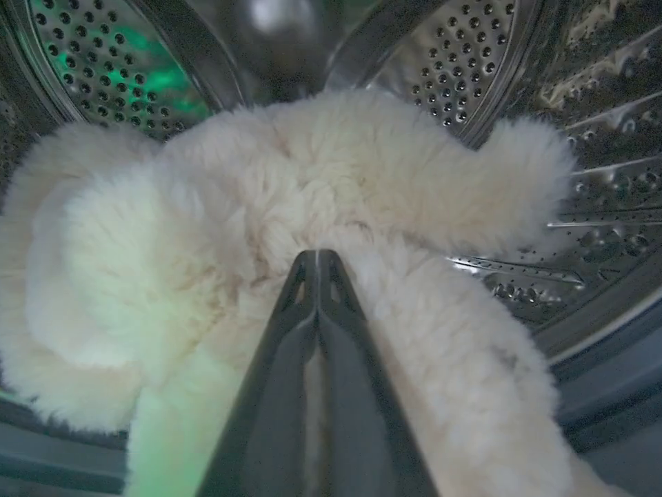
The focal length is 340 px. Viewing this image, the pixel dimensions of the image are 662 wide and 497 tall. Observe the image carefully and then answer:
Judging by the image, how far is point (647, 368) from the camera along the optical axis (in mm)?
111

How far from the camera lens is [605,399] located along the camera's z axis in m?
0.117

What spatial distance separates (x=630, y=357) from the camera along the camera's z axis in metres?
0.117

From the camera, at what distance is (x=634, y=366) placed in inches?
4.52

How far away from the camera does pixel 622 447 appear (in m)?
0.108

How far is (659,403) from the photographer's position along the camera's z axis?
0.105 metres

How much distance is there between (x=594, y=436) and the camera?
115 mm

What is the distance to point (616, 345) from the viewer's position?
0.123 meters

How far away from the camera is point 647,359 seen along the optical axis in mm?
113
